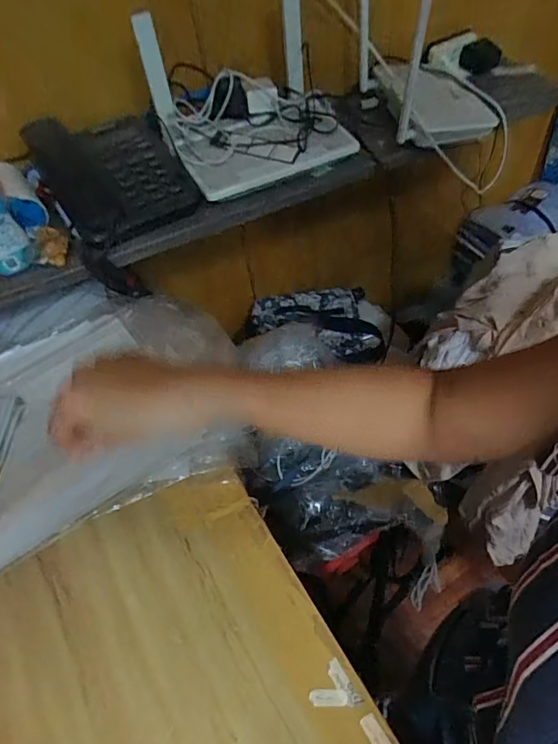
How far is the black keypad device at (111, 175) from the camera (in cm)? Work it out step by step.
Edge pixels: (43, 118), (122, 243)
True span: about 18.5 cm
Span in the image = sqrt((122 - 43)^2 + (243 - 118)^2) = 148 px
Focal length: about 470 px
Depth = focal length * true span / span in the image = 470 * 18.5 / 148 = 58.8 cm
